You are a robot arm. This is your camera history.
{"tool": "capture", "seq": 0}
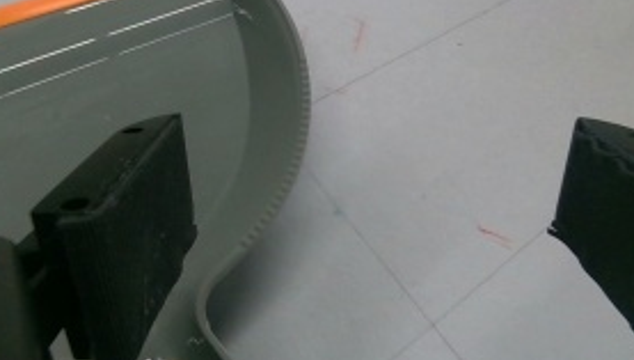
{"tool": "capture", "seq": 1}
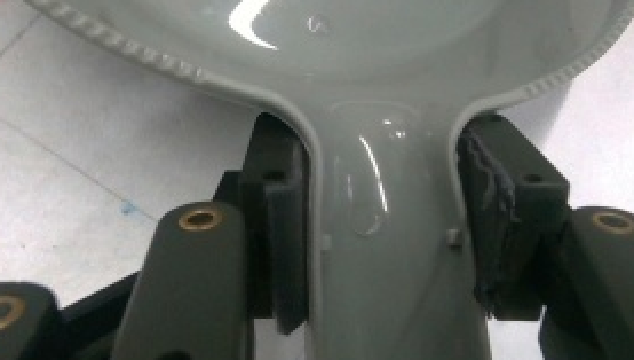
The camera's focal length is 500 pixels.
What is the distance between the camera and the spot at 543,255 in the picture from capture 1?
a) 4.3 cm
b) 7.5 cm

b

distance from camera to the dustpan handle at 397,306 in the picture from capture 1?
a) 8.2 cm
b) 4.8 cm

a

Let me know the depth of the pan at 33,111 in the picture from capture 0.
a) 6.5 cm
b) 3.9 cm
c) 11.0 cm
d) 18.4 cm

d

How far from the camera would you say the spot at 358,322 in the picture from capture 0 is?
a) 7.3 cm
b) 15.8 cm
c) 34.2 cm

b

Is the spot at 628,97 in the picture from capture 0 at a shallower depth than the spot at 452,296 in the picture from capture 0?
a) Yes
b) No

b

